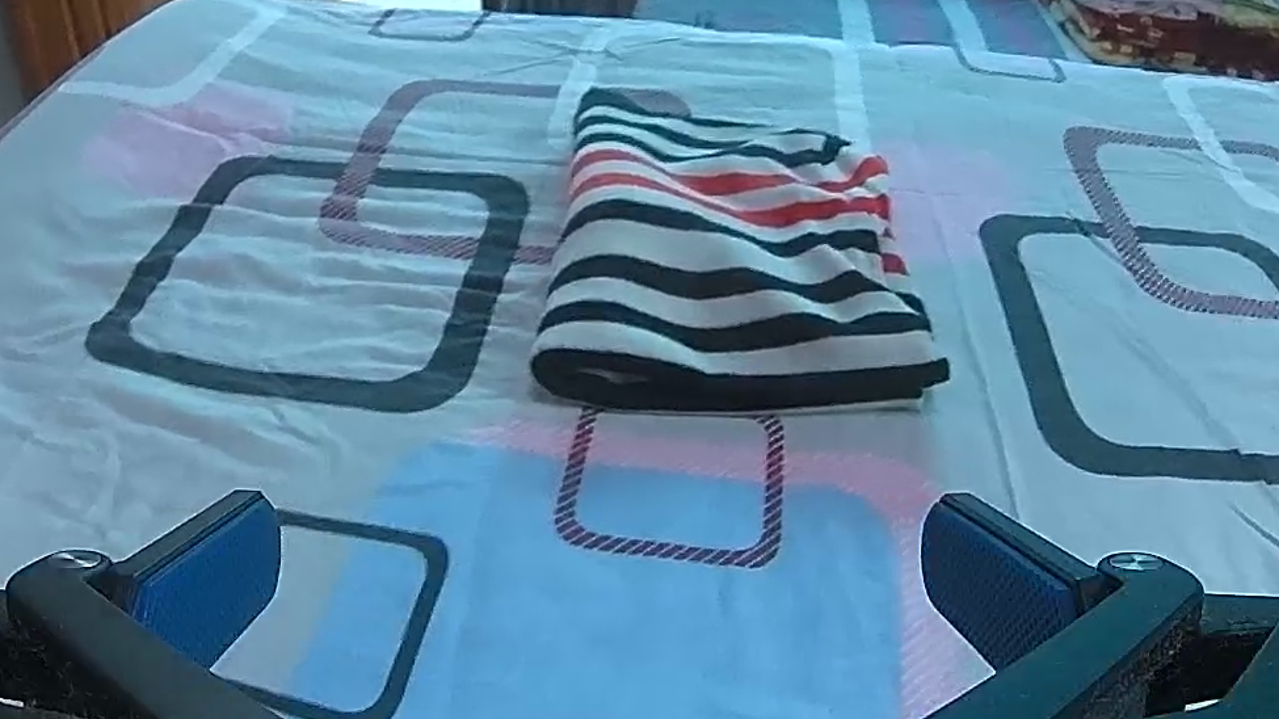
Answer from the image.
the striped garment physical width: 213 mm.
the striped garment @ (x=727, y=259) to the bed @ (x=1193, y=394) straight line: 294 mm.
